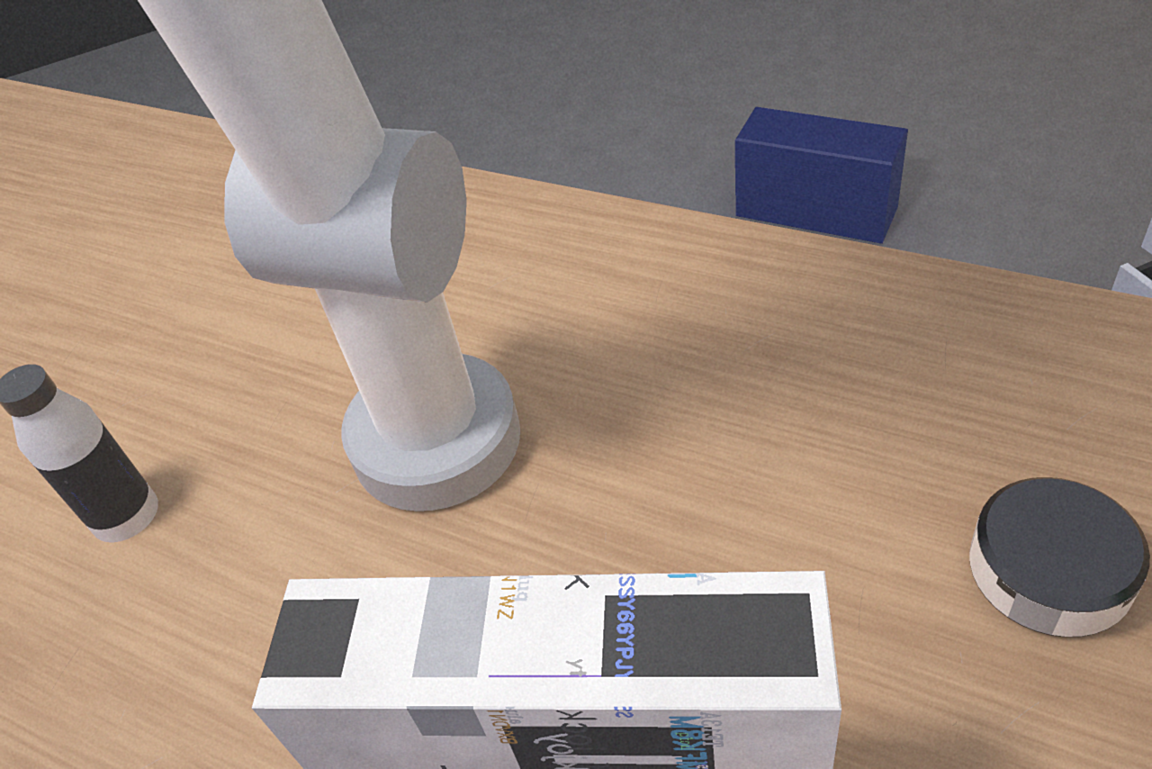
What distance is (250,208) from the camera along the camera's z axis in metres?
0.50

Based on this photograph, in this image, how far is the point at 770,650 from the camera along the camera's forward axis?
37.2 centimetres

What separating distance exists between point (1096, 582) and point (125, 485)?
57.2 centimetres

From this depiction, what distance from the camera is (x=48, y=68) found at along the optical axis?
3094 mm

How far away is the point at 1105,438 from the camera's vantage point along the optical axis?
61.1cm

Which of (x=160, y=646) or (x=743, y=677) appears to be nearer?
(x=743, y=677)

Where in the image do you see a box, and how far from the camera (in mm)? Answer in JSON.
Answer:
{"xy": [555, 672], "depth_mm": 378}

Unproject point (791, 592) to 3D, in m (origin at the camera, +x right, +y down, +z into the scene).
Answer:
(0.084, 0.081, 0.387)

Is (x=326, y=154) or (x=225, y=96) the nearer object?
(x=225, y=96)

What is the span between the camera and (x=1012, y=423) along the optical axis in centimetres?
62.7

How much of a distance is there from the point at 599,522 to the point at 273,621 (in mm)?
207

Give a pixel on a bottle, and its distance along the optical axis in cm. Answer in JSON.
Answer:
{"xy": [76, 455], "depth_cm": 59.9}

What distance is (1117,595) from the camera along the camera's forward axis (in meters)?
0.51

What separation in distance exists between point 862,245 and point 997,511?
0.900ft

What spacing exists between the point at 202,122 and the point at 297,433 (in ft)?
1.53

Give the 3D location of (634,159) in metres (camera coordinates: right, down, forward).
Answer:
(0.138, -0.535, 2.367)

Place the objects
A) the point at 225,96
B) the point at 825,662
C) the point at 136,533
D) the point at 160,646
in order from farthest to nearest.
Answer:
1. the point at 136,533
2. the point at 160,646
3. the point at 225,96
4. the point at 825,662

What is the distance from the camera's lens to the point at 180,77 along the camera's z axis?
9.648ft

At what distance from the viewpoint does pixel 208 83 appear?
0.42 metres
